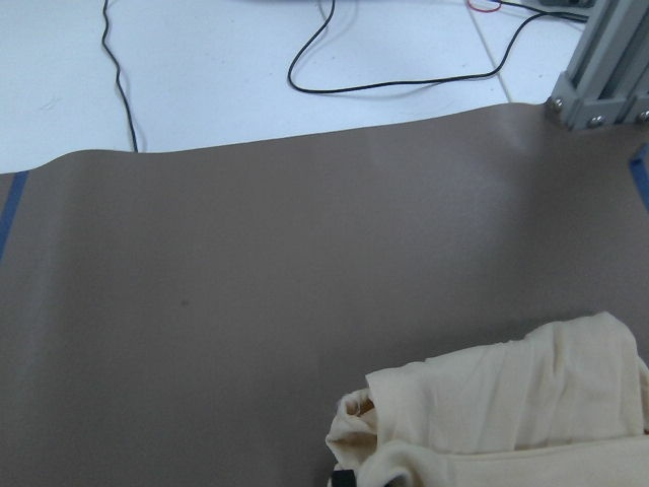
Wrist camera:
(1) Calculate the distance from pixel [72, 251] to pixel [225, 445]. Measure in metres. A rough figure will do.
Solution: ~0.15 m
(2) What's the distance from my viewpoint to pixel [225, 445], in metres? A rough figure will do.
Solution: 0.22 m from the camera.
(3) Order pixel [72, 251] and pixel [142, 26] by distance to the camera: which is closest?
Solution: Pretty sure it's pixel [72, 251].
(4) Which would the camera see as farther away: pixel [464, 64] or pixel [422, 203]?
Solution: The more distant is pixel [464, 64].
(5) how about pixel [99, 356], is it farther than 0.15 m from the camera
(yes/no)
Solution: yes
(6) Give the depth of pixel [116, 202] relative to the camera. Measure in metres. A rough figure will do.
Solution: Its depth is about 0.31 m.
